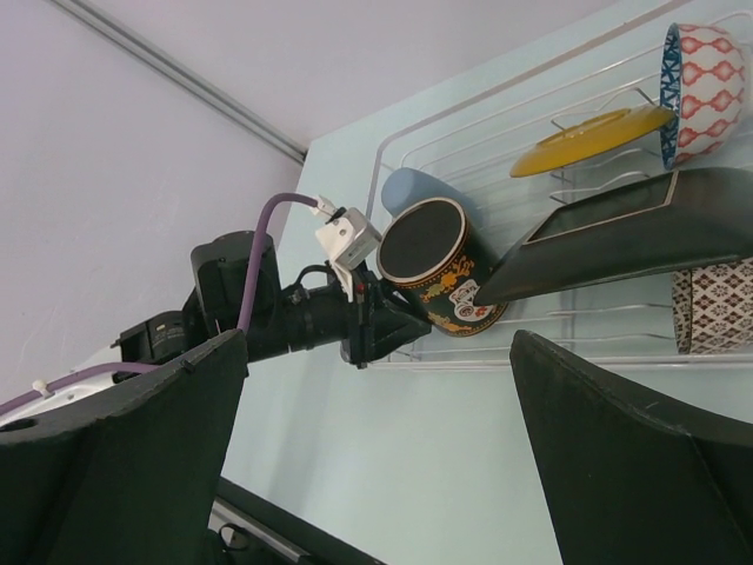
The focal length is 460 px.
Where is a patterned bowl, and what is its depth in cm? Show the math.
Location: (706, 77)
Edge pixels: (702, 26), (702, 153)
Span in pixels = 153 - 26 = 127 px
Actual span: about 9.1 cm
Distance = focal length * actual span / span in pixels = 460 * 9.1 / 127 = 33.0 cm
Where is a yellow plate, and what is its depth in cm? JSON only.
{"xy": [588, 127], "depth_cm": 40.7}
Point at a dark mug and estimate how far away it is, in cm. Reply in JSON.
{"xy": [441, 265], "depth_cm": 40.4}
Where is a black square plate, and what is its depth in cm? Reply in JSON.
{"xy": [637, 236], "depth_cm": 28.8}
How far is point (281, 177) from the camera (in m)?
1.03
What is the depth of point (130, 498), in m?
0.08
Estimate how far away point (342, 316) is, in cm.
42.8
